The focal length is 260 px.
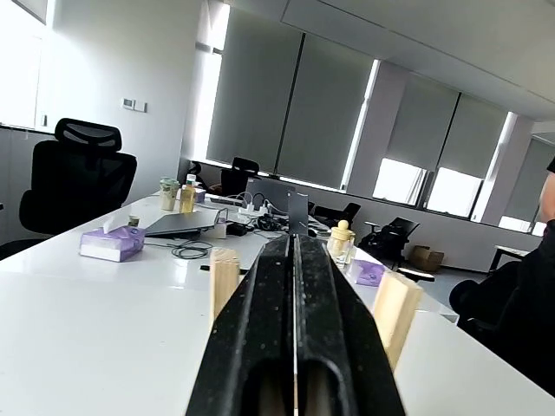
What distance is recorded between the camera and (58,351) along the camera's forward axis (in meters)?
0.353

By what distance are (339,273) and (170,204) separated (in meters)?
1.325

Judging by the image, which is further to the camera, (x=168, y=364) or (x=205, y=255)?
(x=205, y=255)

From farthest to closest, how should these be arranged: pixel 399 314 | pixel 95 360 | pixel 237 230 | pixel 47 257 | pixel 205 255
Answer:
pixel 237 230, pixel 205 255, pixel 47 257, pixel 95 360, pixel 399 314

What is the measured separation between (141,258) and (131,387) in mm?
432

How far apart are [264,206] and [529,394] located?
4.392 feet

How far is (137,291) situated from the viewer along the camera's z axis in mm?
540

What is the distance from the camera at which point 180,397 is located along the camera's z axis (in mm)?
332

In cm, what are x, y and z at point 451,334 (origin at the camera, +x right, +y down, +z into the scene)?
(41.5, 27.6, 66.8)

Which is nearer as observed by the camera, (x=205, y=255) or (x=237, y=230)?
(x=205, y=255)

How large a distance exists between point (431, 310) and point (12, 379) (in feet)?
2.944

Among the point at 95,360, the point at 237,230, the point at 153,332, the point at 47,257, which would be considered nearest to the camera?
the point at 95,360

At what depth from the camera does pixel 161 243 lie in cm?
83.5

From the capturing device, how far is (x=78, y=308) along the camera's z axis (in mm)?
450

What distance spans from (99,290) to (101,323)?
0.115 m

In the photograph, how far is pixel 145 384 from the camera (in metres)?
0.337

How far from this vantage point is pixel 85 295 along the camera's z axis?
1.590 ft

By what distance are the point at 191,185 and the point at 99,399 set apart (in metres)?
1.064

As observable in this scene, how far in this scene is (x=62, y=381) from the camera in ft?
1.026

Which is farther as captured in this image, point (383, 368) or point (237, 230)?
point (237, 230)

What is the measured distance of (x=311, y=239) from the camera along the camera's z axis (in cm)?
9.1

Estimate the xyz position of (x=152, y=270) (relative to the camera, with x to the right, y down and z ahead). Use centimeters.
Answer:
(-33.1, 11.2, 64.6)

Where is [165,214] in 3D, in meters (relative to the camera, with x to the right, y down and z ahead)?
(-0.548, -0.048, 1.182)
